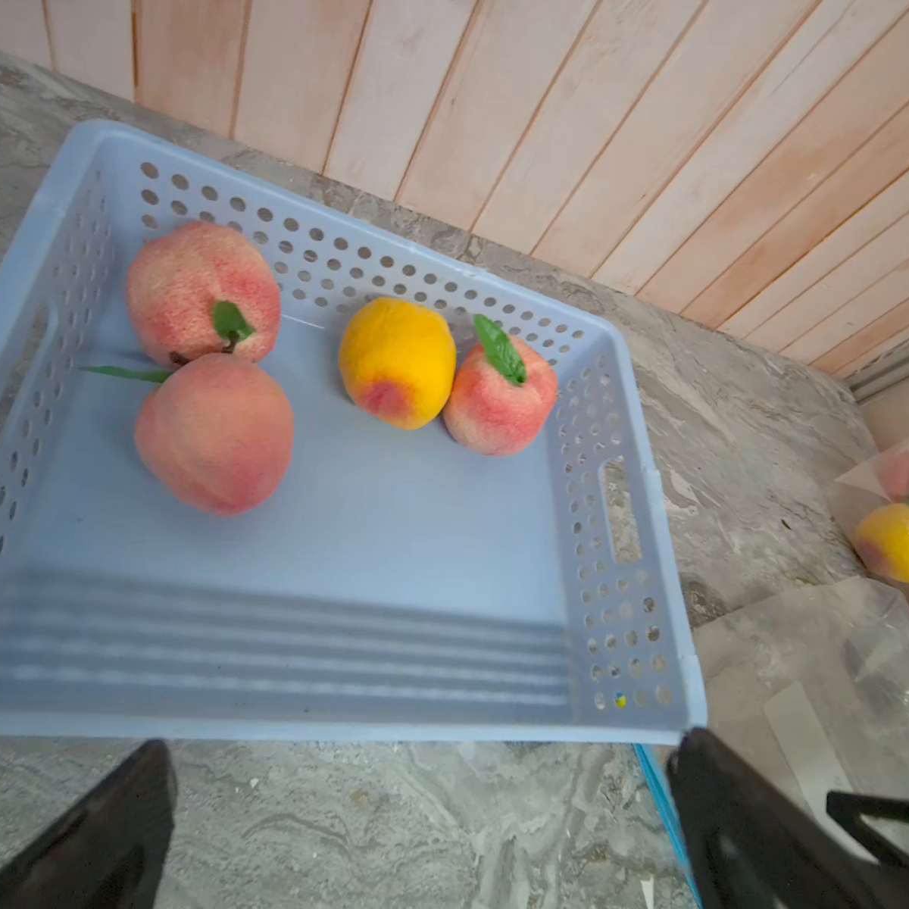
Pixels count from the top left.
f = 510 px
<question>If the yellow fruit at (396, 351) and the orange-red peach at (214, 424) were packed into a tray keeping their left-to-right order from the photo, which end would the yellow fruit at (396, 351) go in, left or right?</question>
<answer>Right.</answer>
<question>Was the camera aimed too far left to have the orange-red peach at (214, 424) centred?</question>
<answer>No.</answer>
